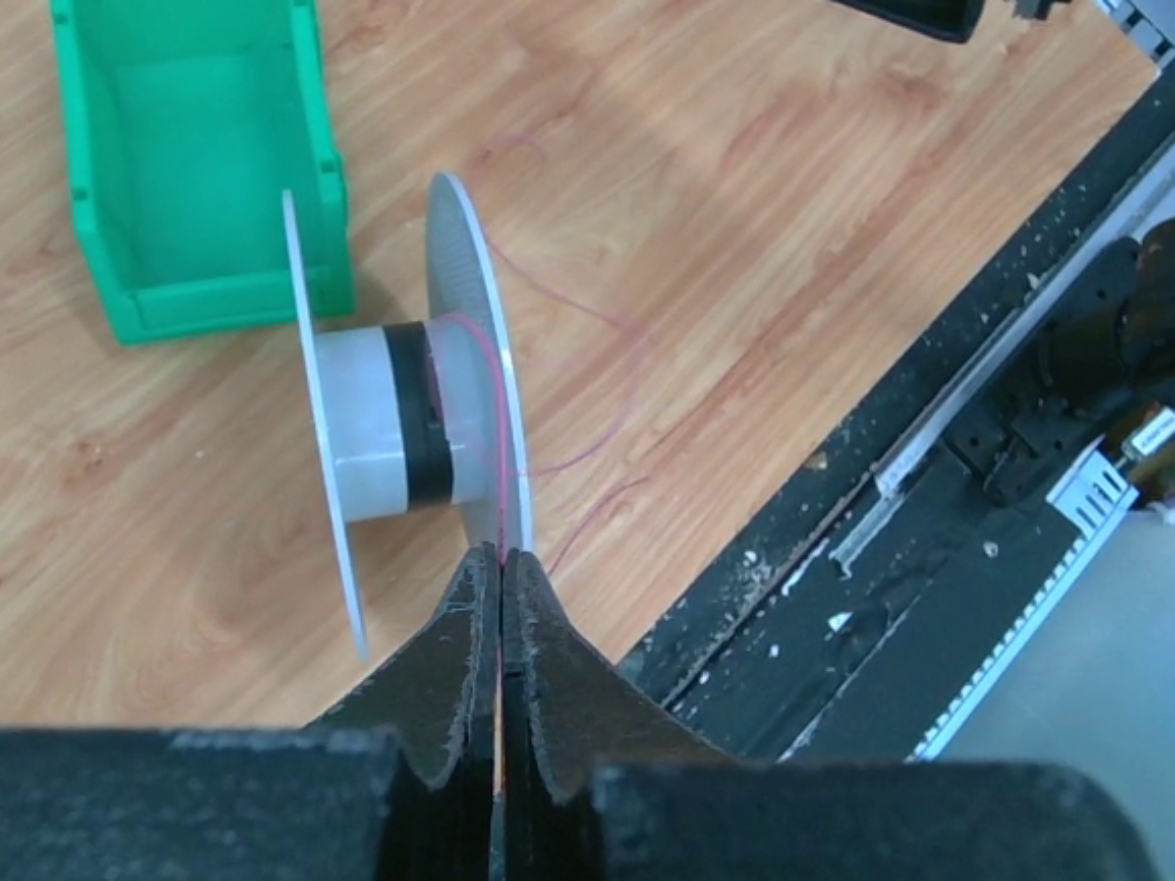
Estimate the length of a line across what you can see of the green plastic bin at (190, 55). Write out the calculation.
True span ≈ 11.9 cm
Edges: (67, 156), (328, 127)
Apparent span = sqrt((328 - 67)^2 + (156 - 127)^2) = 263 px
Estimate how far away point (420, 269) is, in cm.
50.0
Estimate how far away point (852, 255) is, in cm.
54.5
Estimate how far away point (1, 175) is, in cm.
47.2
